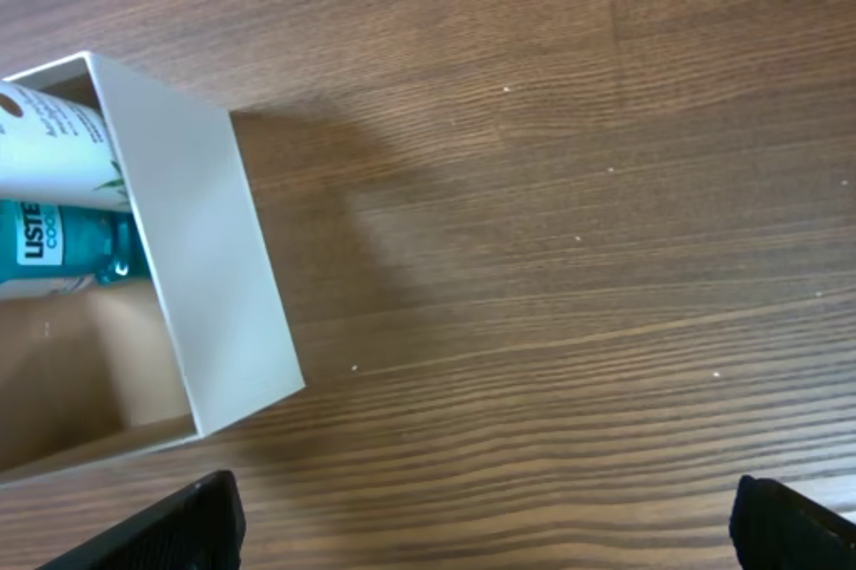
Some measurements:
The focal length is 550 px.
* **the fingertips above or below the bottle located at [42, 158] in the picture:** Below
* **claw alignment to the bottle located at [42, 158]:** Left: 195 millimeters / up: 31 millimeters
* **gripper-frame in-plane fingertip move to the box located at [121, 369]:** Left: 259 millimeters / down: 123 millimeters
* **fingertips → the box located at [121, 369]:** 373 millimeters
